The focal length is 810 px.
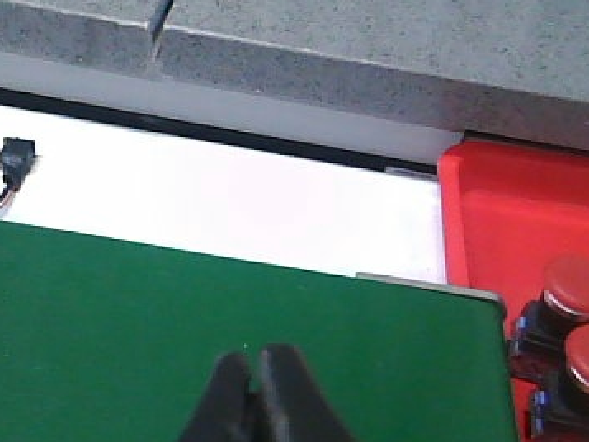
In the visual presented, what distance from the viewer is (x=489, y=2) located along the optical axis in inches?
22.87

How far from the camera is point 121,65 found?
53.1cm

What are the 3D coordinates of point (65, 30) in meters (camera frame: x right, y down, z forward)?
(-0.149, -0.124, 0.516)

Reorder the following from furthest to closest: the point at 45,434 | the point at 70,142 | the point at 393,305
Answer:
the point at 70,142
the point at 393,305
the point at 45,434

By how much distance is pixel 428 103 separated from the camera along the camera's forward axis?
20.61 inches

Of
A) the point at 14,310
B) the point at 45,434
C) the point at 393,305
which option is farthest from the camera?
the point at 393,305

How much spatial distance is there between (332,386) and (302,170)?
0.232 metres

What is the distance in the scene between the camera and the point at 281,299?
0.395m

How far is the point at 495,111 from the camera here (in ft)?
1.707

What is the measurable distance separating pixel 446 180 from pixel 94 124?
25.0cm

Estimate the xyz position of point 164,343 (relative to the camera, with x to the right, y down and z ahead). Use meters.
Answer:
(-0.060, 0.056, 0.369)

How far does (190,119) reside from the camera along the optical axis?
57.6cm

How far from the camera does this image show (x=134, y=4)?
0.523m

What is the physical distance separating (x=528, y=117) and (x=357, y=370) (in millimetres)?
233

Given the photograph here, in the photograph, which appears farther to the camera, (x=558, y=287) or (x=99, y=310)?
(x=558, y=287)

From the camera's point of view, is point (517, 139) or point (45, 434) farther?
point (517, 139)

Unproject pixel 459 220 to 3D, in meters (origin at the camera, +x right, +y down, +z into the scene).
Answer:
(0.103, -0.001, 0.513)

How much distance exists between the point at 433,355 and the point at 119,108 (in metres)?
0.308

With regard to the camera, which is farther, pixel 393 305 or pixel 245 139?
pixel 245 139

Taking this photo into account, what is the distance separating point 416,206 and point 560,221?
98 millimetres

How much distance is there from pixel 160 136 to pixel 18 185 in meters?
0.107

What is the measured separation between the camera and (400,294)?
0.407m

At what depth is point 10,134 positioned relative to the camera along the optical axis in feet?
1.827
